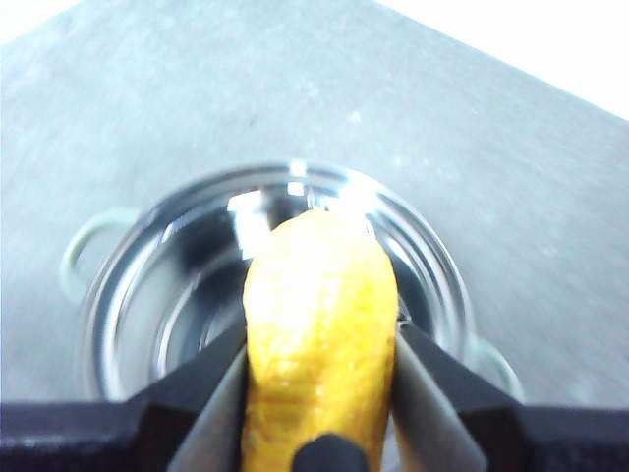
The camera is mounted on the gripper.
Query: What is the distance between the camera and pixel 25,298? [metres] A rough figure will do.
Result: about 0.41m
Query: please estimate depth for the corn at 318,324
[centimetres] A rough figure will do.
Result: about 9cm
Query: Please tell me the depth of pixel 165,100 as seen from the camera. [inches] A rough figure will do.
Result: about 21in
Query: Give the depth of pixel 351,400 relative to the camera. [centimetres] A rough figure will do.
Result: about 9cm
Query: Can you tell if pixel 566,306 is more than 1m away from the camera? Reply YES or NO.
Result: NO
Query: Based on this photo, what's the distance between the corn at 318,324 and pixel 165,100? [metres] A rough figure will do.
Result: about 0.52m
